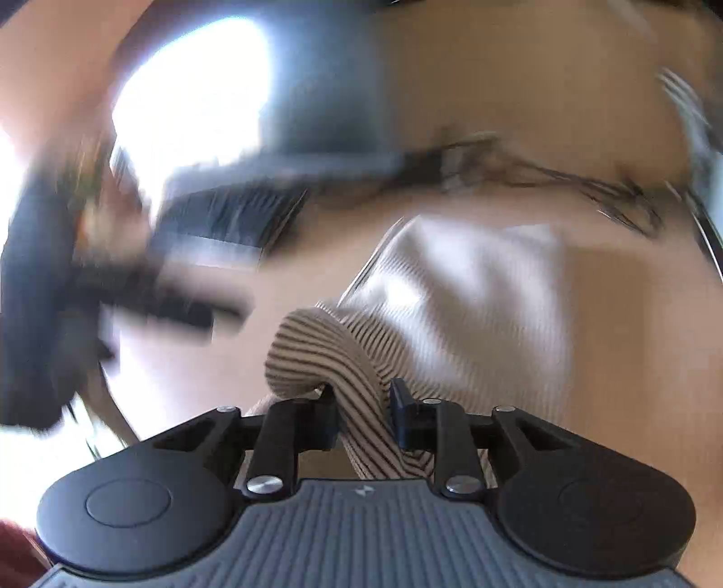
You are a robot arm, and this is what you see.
> How far is the spot at x=159, y=301 from the spot at x=300, y=220?
[A] 0.345 meters
[B] 0.694 meters
[C] 0.489 meters
[A]
> Let me check the distance from the spot at x=318, y=198 to the spot at x=125, y=399.
[A] 0.108 meters
[B] 0.055 meters
[C] 0.411 meters
[D] 0.210 meters
[C]
> Which is closer to where the photo was taken from, the spot at x=495, y=362 or the spot at x=189, y=323?
[A] the spot at x=189, y=323
[B] the spot at x=495, y=362
[A]
> What's the camera depth reading for the spot at x=274, y=158?
[A] 0.736 meters
[B] 2.429 meters
[C] 1.337 meters
[D] 0.405 meters
[D]
> How far away from the viewer does the spot at x=318, y=198 sit?
[A] 2.544 meters
[B] 1.159 meters
[C] 0.528 meters
[D] 0.241 meters
[C]
> Estimate the distance from the camera to the spot at x=300, y=220.
[A] 0.481 meters
[B] 0.248 meters
[C] 0.933 meters
[A]
